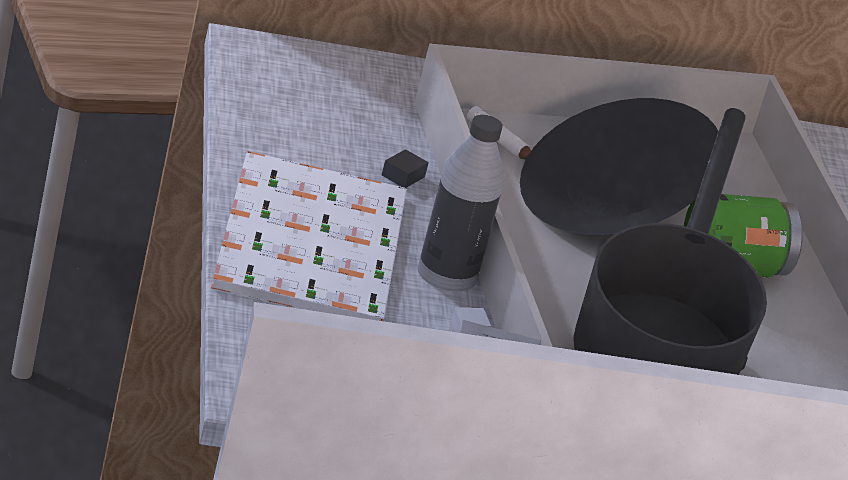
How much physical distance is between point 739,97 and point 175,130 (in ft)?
2.127

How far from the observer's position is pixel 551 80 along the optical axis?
11.051ft

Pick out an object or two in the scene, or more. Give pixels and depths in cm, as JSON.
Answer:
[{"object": "book", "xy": [310, 238], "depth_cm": 306.2}, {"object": "plate", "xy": [618, 166], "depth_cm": 326.0}]

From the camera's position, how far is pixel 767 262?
124.41 inches

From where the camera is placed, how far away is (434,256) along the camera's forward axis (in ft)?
9.999

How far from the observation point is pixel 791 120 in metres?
3.357

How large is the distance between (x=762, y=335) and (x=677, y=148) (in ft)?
0.824

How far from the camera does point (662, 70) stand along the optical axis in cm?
338.9

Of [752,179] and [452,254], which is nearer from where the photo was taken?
[452,254]

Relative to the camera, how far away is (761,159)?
3415mm

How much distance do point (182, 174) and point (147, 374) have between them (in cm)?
28.8

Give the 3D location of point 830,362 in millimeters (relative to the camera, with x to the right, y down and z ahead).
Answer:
(407, 123, 3098)

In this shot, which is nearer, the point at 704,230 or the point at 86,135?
the point at 704,230

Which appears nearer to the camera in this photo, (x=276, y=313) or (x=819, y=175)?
(x=276, y=313)

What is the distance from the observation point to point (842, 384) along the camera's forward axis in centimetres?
306.9

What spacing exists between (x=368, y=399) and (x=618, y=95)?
984mm

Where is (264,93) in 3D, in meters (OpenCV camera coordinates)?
(-0.170, -0.157, 3.305)

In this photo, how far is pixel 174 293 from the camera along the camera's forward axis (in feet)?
12.069
